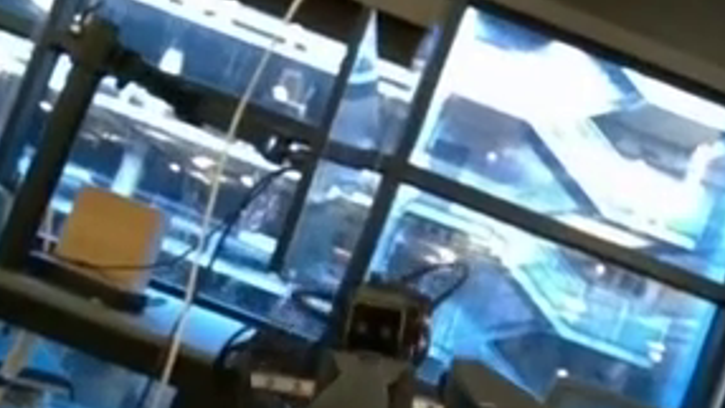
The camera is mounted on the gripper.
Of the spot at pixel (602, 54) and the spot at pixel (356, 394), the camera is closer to the spot at pixel (356, 394).
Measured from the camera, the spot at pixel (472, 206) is 3.6 m away.
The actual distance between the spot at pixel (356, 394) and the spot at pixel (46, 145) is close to 1.2 m.
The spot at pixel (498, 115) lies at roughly 3.6 m from the camera.
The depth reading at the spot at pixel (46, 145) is 1.2 m.
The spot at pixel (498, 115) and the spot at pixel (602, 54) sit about 0.5 m from each other.
